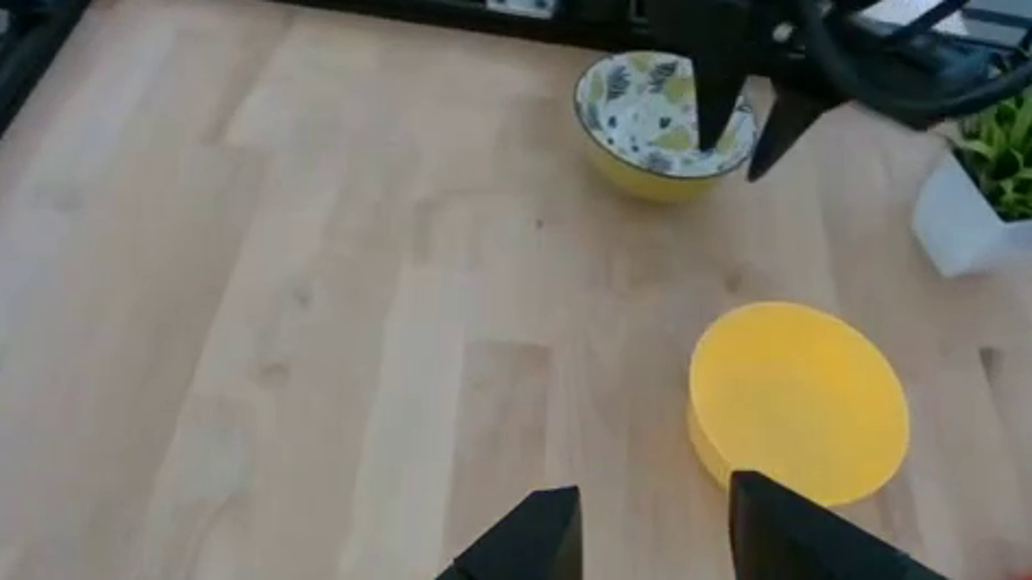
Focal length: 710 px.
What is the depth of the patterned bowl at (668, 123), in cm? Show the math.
Real size ≈ 11.6 cm
Edge pixels: (584, 76), (727, 175)
Size in the image = √((727 − 584)² + (175 − 76)²) = 174 px
Distance from the camera = focal length × real size ÷ size in the image = 710 × 11.6 ÷ 174 = 47.3 cm
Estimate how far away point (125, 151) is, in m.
0.439
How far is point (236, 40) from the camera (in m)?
0.506
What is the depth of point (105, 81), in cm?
46.7
